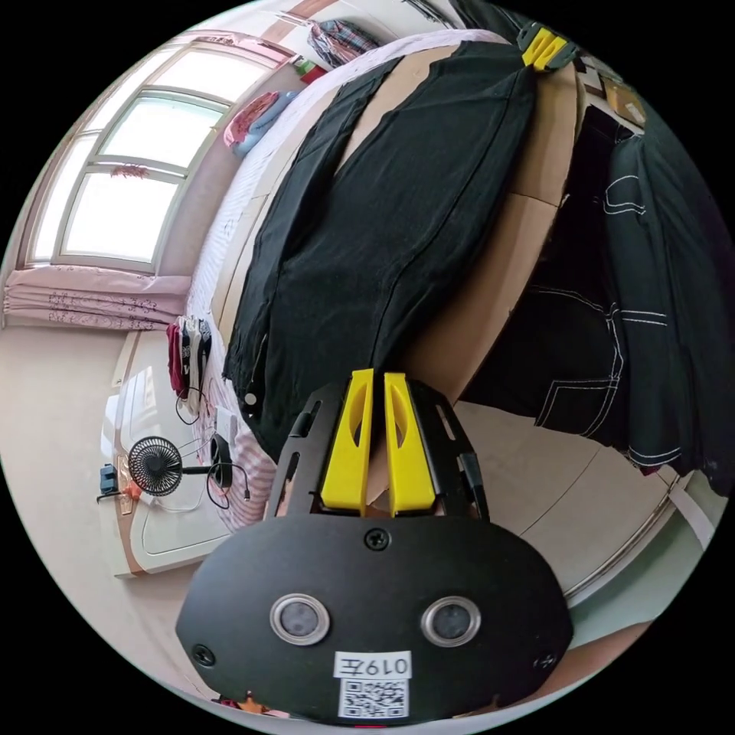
Guess how far the surface at (268, 191) is from the lens. Roughly is fine. Spell it out.
Answer:
Five hundred seventy-three millimetres.
distance camera the surface at (190, 412)
Roughly is fine. Spell it out.
Answer:
Nine hundred seventy-two millimetres.
does the surface at (236, 239) sit further than 530 millimetres away from the lens
Answer:
Yep.
So how far is the surface at (198, 425) from the surface at (233, 284)? Roughly is fine. Spell it out.
Answer:
Eight hundred nineteen millimetres.
In terms of distance to the camera, which is greater: the surface at (198, 425) or the surface at (232, 266)?
Answer:
The surface at (198, 425).
